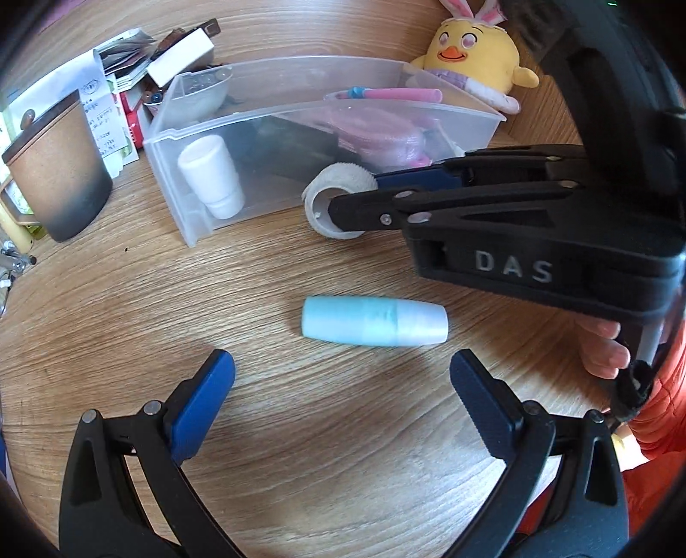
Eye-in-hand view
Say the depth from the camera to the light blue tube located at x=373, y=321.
~11.9 centimetres
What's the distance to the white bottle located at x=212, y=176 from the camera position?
~11.8 centimetres
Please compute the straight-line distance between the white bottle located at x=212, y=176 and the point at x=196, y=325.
~7.8 centimetres
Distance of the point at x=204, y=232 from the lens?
~14.9 centimetres
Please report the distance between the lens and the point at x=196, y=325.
~12.1 centimetres
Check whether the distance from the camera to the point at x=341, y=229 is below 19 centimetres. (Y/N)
Y
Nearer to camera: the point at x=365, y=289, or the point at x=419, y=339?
the point at x=419, y=339
